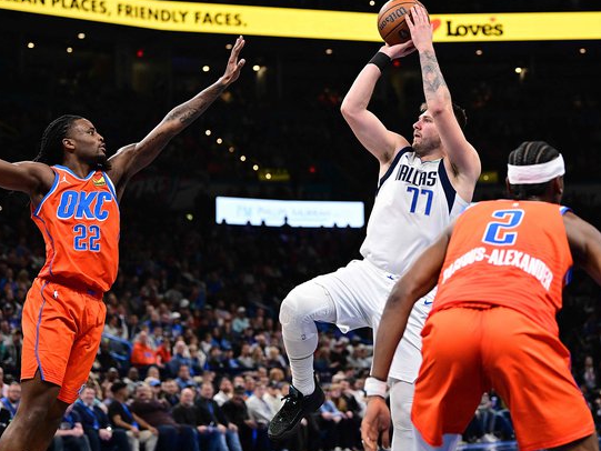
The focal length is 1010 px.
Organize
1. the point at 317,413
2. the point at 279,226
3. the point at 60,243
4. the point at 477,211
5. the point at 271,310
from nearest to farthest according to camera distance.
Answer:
the point at 477,211 < the point at 60,243 < the point at 317,413 < the point at 271,310 < the point at 279,226

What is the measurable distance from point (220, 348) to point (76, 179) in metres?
12.7

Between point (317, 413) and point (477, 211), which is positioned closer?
point (477, 211)

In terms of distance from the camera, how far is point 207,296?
75.0ft

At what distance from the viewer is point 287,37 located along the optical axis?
27.8m

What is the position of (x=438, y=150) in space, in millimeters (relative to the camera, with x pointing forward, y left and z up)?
(6320, -861, 469)

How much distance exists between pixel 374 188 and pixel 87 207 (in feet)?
80.4

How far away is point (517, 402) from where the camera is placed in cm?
400

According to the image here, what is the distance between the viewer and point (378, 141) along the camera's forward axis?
6.46 metres

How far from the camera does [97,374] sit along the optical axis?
14.8 m

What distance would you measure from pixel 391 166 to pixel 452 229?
2058 millimetres

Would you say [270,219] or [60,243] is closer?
[60,243]

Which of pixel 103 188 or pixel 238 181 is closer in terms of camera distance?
pixel 103 188

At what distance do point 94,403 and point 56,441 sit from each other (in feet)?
3.31

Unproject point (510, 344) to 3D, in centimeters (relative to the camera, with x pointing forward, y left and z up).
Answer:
(395, -82, -47)

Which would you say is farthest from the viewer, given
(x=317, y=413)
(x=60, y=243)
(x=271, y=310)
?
(x=271, y=310)

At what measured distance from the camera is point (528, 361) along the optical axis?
3952 millimetres

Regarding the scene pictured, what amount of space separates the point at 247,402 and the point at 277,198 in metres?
13.0

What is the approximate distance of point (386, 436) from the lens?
167 inches

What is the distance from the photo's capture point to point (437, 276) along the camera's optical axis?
4.43 metres

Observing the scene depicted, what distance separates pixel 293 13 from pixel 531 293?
24592 mm

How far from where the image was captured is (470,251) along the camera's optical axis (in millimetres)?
4238

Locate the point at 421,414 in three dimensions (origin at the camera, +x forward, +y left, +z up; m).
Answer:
(4.20, -0.50, -0.79)
